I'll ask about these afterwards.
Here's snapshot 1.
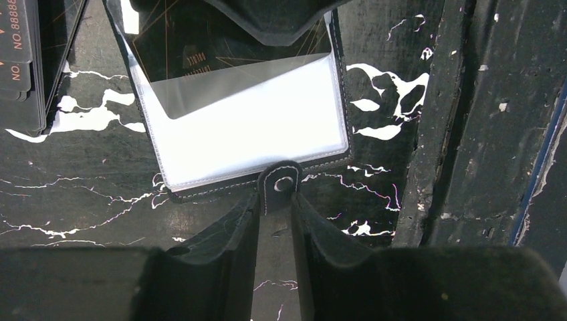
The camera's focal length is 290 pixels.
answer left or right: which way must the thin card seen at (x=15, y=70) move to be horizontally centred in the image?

right

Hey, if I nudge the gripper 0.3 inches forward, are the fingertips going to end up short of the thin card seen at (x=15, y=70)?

yes

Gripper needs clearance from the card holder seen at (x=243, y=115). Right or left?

right

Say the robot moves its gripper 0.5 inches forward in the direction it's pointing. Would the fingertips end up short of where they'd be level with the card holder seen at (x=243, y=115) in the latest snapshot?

yes

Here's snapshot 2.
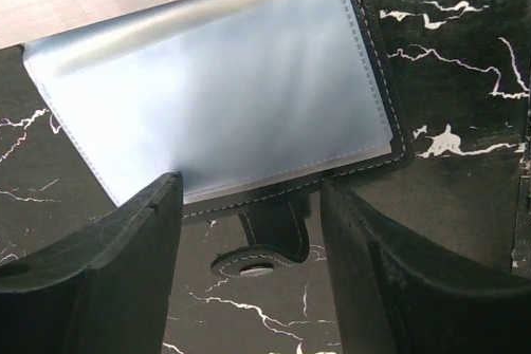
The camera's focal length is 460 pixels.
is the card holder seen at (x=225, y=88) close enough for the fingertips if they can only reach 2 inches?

yes

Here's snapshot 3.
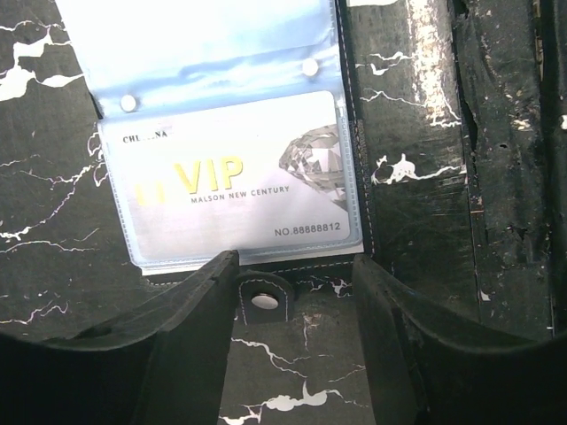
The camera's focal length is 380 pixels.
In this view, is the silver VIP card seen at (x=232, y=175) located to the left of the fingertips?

yes

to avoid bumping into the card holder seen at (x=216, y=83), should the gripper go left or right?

right

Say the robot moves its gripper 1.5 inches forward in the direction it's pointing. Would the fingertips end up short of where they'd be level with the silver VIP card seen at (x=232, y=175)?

no

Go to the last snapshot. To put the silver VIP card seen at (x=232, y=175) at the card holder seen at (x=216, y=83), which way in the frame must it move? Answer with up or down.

up

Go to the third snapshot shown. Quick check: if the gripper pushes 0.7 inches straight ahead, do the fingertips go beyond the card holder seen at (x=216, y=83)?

no

